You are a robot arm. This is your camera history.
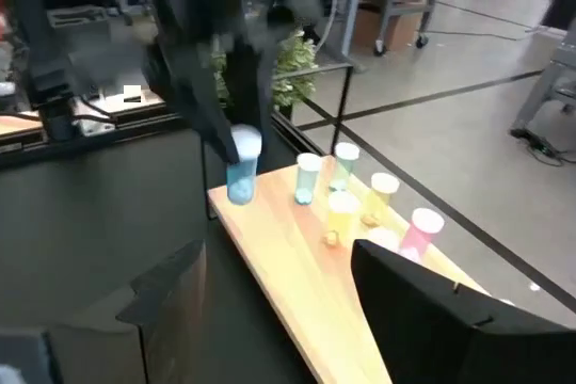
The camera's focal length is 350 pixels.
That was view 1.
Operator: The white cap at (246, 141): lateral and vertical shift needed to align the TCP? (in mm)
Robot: Left 9mm; up 2mm
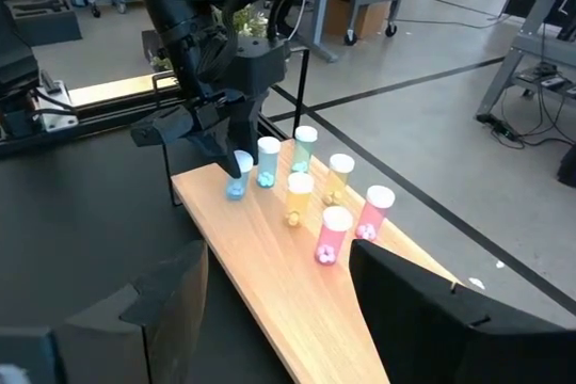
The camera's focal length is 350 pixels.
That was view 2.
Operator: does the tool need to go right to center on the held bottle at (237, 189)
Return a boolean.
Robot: False
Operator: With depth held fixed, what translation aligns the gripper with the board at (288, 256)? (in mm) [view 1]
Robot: Right 35mm; down 136mm
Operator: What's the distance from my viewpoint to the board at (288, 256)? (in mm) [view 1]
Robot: About 366mm
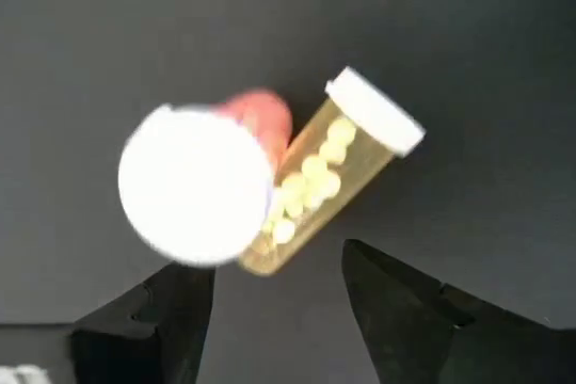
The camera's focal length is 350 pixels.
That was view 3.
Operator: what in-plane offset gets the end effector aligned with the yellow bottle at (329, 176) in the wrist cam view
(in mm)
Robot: Right 13mm; up 27mm
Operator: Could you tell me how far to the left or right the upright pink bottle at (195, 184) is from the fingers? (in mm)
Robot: Left 19mm
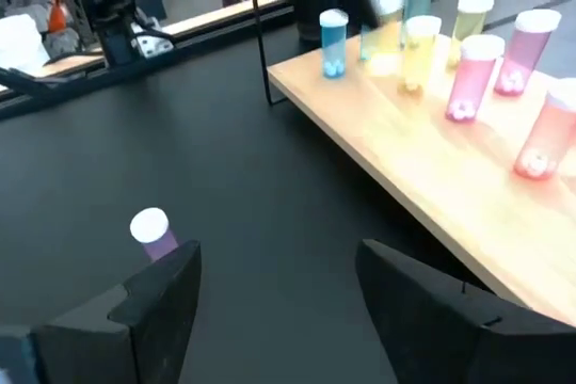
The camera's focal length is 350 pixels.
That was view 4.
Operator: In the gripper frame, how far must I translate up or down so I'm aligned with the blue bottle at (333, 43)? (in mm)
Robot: Up 76mm
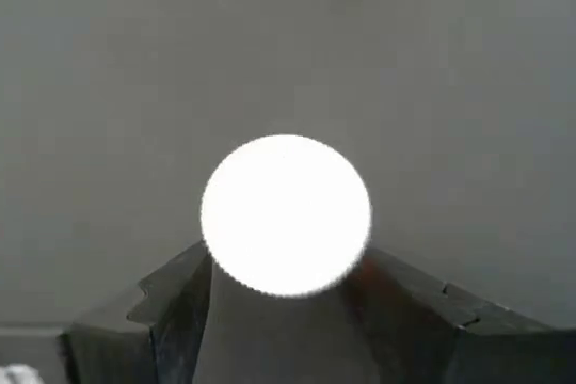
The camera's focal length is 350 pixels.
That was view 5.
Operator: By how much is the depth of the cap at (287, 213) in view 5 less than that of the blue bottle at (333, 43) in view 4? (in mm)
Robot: 269mm
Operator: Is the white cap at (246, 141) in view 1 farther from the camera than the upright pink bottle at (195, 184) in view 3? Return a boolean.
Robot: True
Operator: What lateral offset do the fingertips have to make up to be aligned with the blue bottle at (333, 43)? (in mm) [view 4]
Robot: Right 77mm
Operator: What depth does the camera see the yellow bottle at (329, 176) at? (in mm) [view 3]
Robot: About 94mm
